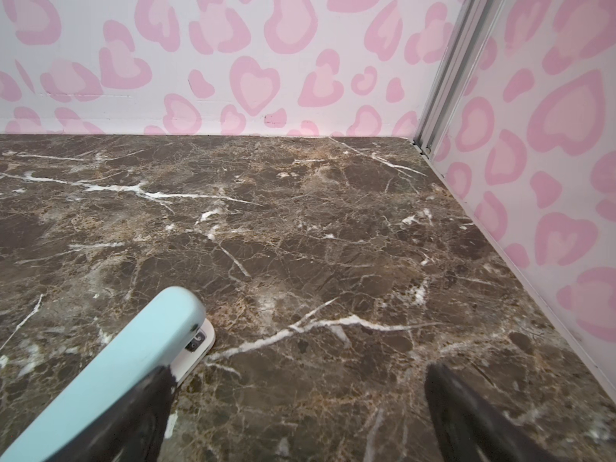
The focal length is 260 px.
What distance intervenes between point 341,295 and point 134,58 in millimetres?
395

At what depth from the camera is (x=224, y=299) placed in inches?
8.12

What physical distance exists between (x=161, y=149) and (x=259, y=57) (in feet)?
0.596

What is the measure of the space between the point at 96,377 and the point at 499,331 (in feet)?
0.895

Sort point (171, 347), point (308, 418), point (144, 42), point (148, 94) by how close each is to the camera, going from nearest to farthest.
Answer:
point (171, 347)
point (308, 418)
point (144, 42)
point (148, 94)

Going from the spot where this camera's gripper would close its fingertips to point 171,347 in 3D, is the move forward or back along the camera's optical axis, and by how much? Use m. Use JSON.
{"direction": "forward", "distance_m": 0.042}

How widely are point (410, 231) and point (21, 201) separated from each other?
1.346ft

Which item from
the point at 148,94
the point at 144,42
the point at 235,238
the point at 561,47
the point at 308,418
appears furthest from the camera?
the point at 148,94

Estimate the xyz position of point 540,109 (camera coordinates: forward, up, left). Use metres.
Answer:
(0.304, 0.128, -0.262)

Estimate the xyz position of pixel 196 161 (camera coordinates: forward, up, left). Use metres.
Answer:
(0.333, 0.084, 0.146)

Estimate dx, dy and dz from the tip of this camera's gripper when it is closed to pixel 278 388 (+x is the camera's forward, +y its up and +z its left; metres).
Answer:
(0.074, -0.045, 0.015)

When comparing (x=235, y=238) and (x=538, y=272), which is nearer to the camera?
(x=235, y=238)

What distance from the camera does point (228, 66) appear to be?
1.190 ft

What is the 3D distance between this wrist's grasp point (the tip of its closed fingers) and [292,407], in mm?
86

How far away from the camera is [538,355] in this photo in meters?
0.202

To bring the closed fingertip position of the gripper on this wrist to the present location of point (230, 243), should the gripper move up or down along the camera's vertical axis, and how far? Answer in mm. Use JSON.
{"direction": "up", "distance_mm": 39}

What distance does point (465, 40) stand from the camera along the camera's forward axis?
0.366 m

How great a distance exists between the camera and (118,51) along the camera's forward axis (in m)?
0.333

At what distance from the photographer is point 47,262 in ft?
0.701

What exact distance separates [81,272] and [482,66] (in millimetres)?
528

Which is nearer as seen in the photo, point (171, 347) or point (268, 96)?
point (171, 347)

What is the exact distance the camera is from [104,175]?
0.976 ft

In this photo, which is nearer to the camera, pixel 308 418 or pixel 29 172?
pixel 308 418

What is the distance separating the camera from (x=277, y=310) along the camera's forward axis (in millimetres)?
205

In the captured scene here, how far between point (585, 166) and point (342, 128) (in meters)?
0.300

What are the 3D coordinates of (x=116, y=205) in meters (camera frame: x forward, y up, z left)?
(0.268, 0.026, 0.204)

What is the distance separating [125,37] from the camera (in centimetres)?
32.5
